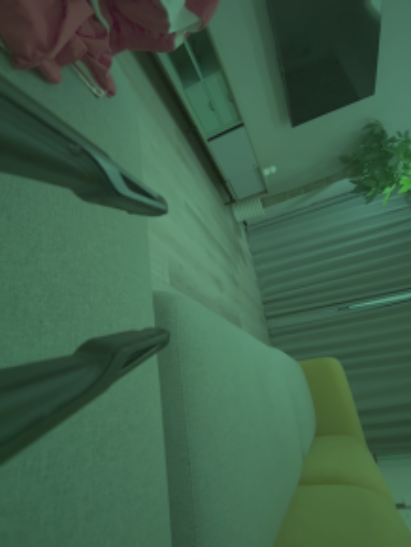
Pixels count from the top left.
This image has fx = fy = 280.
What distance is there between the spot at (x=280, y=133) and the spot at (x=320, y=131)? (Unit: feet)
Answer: 1.3 ft.
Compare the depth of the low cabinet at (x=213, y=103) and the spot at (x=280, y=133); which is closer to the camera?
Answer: The low cabinet at (x=213, y=103).
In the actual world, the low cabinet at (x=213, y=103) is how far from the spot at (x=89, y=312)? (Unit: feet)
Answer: 7.3 ft.
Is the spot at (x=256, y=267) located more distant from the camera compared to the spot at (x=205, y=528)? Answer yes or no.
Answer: Yes.
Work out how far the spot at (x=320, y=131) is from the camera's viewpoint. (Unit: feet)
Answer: 9.2 ft.
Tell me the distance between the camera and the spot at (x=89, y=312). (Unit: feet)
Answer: 0.8 ft.
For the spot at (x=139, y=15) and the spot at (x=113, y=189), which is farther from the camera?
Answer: The spot at (x=139, y=15).
